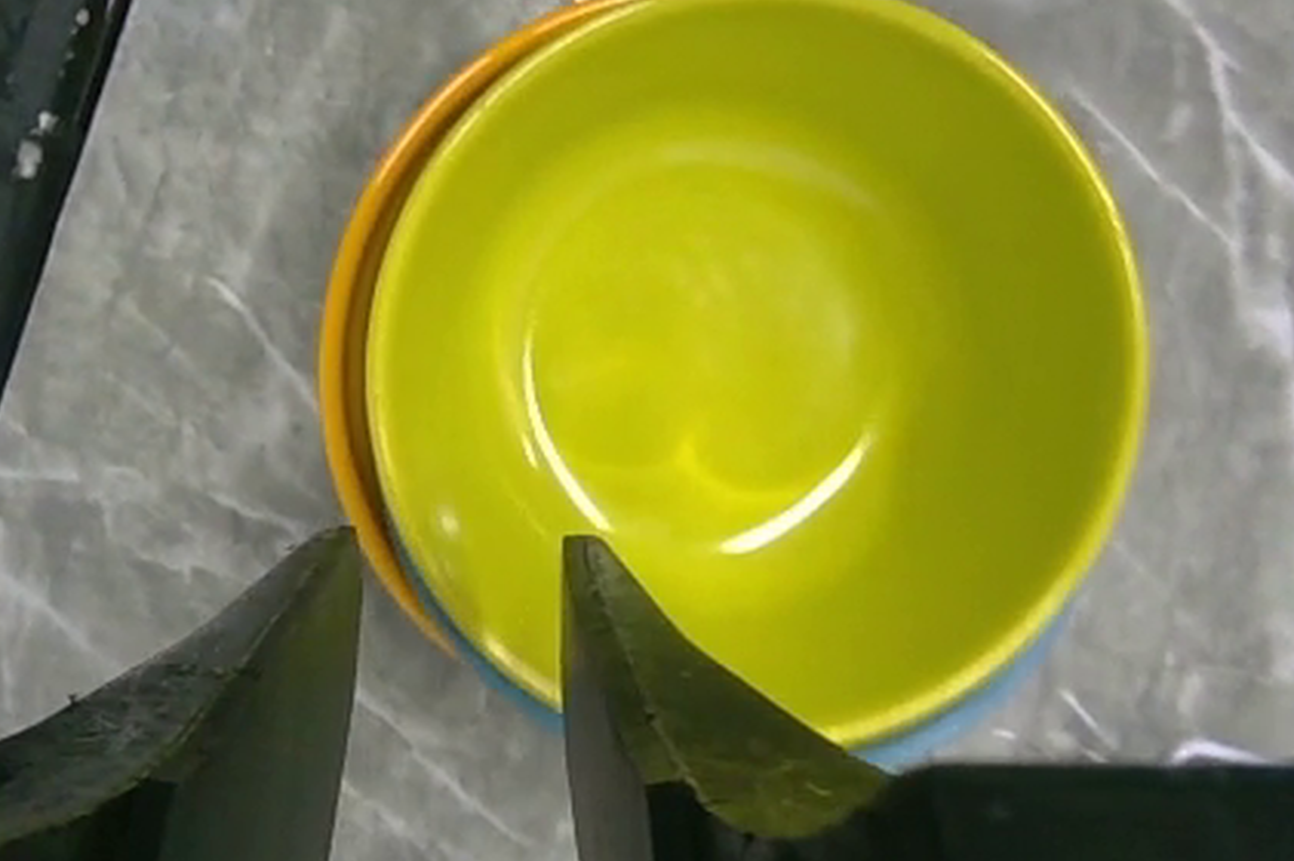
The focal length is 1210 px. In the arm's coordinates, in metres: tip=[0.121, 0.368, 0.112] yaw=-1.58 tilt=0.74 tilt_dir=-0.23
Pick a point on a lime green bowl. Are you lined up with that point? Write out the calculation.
Lime green bowl: at (757, 296)
Spot straight below the gripper: (426, 512)
Error right in the picture ~ 0.062 m
Error up in the picture ~ 0.028 m
Picture right, in the arm's axes = (cos(yaw), sin(yaw)) = (cos(-1.58), sin(-1.58)) = (-0.009, -1.000)
Picture up, in the arm's axes = (-sin(yaw), cos(yaw)) = (1.000, -0.009)
Move = error right * picture right + error up * picture up = 0.062 * (-0.009, -1.000) + 0.028 * (1.000, -0.009) = (0.027, -0.062) m
Target = tip + move = (0.121, 0.368) + (0.027, -0.062) = (0.148, 0.306) m
Distance to move = sqrt(0.027**2 + (-0.062)**2) = 0.068 m
Lined up (within 0.02 m)? 0.068 >= 0.02, so no
